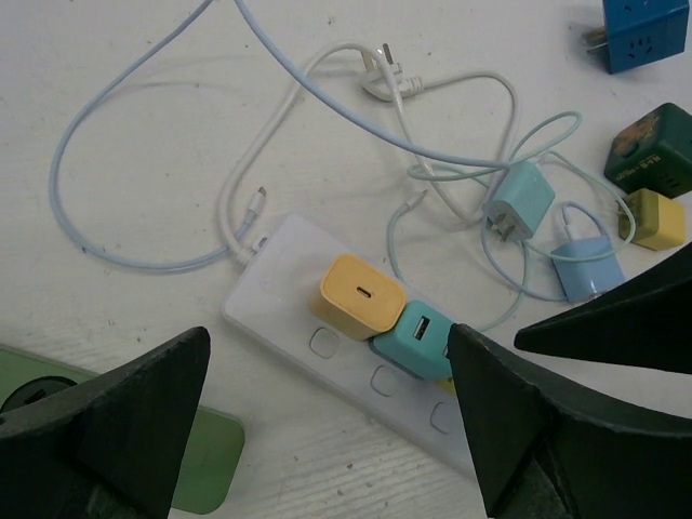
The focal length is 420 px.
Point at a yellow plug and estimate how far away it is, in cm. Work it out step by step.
Location: (357, 297)
Edge pixels: (324, 278), (395, 323)
Apparent size = √((395 − 324)² + (323 − 278)²) = 84 px
True size ≈ 4.1 cm
Distance = focal length × true size ÷ apparent size = 420 × 4.1 ÷ 84 = 20.5 cm
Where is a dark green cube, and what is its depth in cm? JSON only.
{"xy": [650, 157], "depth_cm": 33.8}
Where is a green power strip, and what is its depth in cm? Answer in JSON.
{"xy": [217, 437], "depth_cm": 21.2}
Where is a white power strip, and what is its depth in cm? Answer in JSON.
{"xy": [265, 305], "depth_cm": 23.5}
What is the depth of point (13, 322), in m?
0.226
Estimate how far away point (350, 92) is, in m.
0.329
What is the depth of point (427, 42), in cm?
36.5
